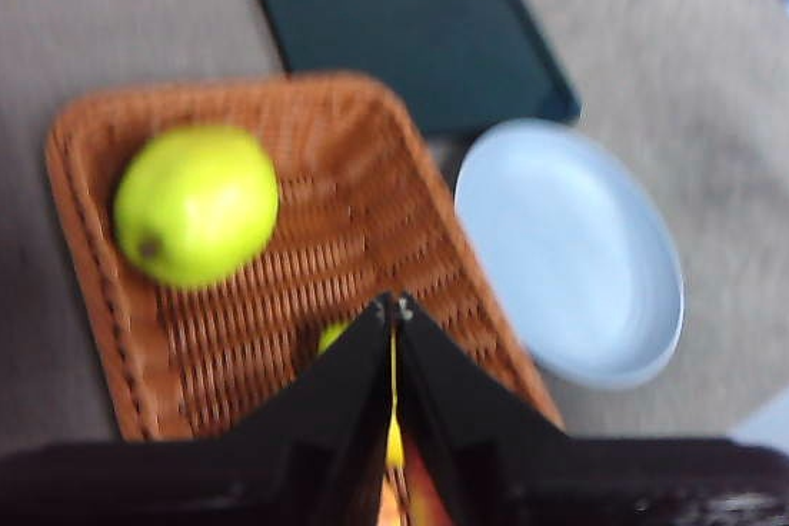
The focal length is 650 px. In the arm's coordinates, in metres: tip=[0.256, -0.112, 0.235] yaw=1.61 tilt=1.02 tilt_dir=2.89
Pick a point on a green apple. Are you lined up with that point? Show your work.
Green apple: pixel (195, 205)
Going straight down, the gripper lands at: (184, 493)
Offset right in the picture ≈ -0.029 m
Offset up in the picture ≈ 0.101 m
Picture right, in the arm's axes = (cos(yaw), sin(yaw)) = (cos(1.61), sin(1.61)) = (-0.039, 0.999)
Picture up, in the arm's axes = (-sin(yaw), cos(yaw)) = (-0.999, -0.039)
Move = offset right * picture right + offset up * picture up = -0.029 * (-0.039, 0.999) + 0.101 * (-0.999, -0.039) = (-0.100, -0.033) m
New position = tip + move = (0.256, -0.112) + (-0.100, -0.033) = (0.156, -0.145) m
Distance to move = sqrt((-0.100)^2 + (-0.033)^2) = 0.105 m
Lined up (within 0.02 m)? 0.105 >= 0.02, so no
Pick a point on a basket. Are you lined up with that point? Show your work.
Basket: pixel (356, 212)
Going straight down, the gripper lands at: (184, 493)
Offset right in the picture ≈ 0.072 m
Offset up in the picture ≈ 0.162 m
Picture right, in the arm's axes = (cos(yaw), sin(yaw)) = (cos(1.61), sin(1.61)) = (-0.039, 0.999)
Picture up, in the arm's axes = (-sin(yaw), cos(yaw)) = (-0.999, -0.039)
Move = offset right * picture right + offset up * picture up = 0.072 * (-0.039, 0.999) + 0.162 * (-0.999, -0.039) = (-0.165, 0.066) m
New position = tip + move = (0.256, -0.112) + (-0.165, 0.066) = (0.091, -0.046) m
Distance to move = sqrt((-0.165)^2 + 0.066^2) = 0.178 m
Lined up (within 0.02 m)? 0.178 >= 0.02, so no
